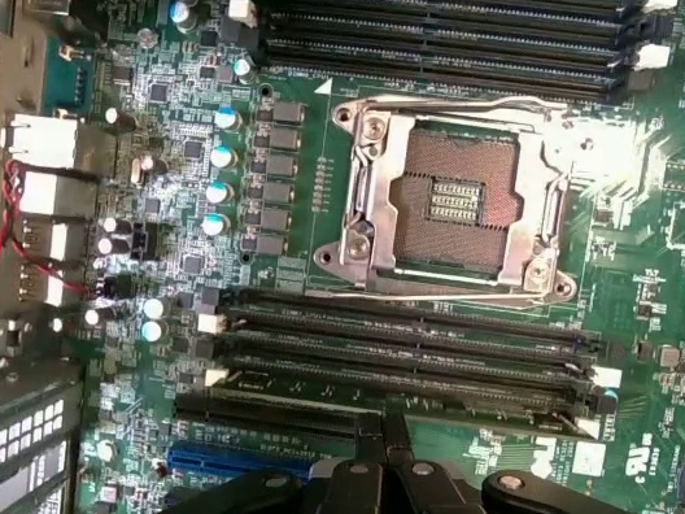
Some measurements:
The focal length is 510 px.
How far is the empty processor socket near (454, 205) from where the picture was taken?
roughly 19.9cm

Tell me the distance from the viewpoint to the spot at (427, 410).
roughly 19.2cm

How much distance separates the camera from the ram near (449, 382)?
roughly 19.9cm

